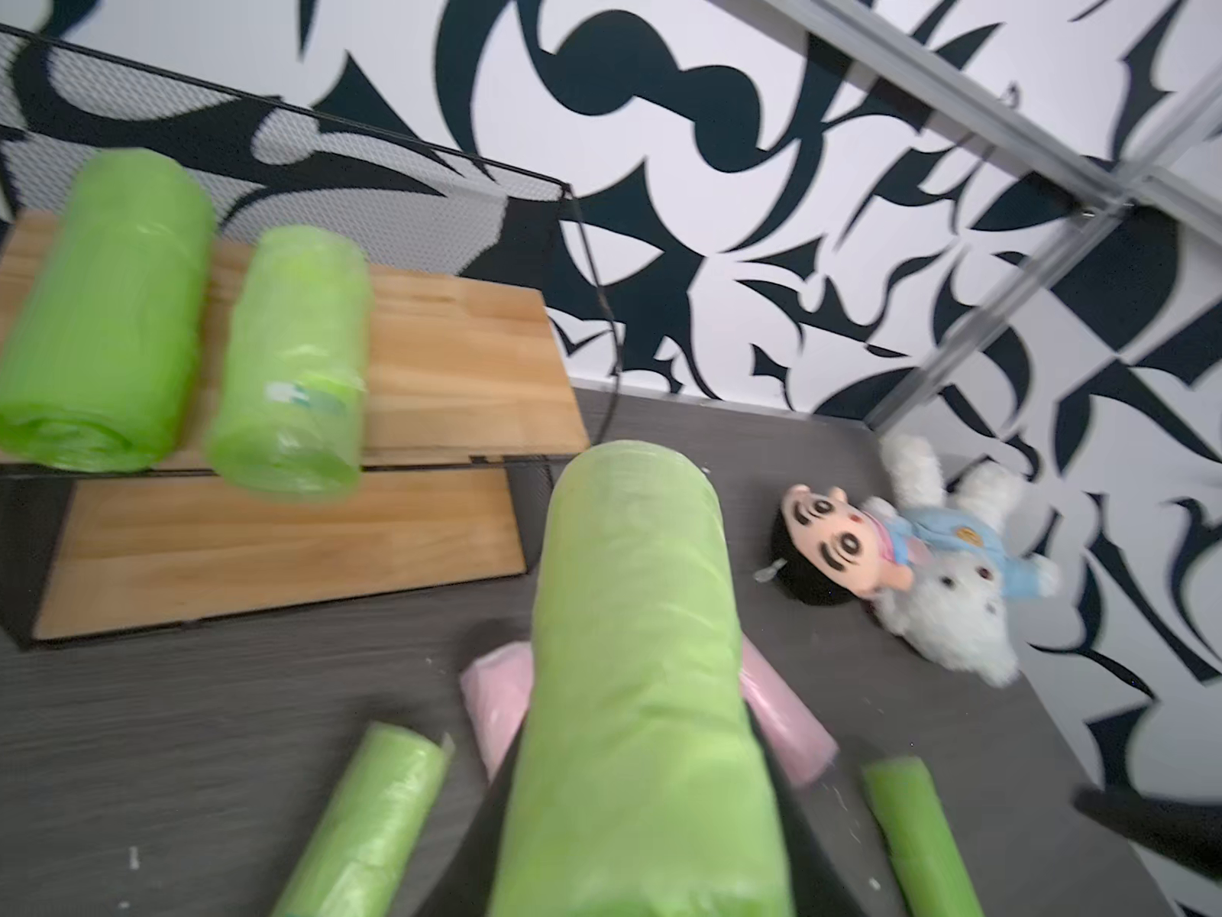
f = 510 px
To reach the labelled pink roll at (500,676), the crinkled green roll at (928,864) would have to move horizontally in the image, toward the left.
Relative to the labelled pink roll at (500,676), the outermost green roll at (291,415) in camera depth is closer.
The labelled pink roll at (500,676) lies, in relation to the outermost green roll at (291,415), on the right side of it in the image.
